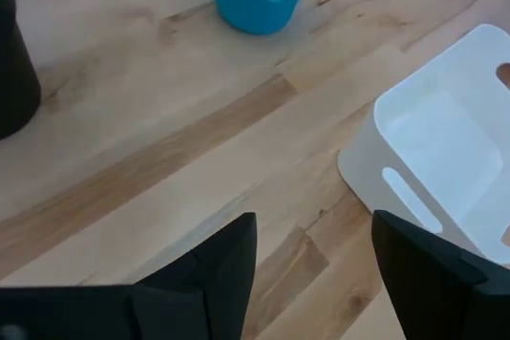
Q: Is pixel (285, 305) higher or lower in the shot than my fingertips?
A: Lower.
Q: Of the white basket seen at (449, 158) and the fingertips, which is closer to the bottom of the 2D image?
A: The fingertips.
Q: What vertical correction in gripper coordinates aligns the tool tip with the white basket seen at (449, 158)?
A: 4 centimetres down.
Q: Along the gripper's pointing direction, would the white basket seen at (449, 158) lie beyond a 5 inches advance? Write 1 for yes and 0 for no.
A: 1
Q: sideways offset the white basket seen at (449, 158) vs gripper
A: 17 centimetres to the right.
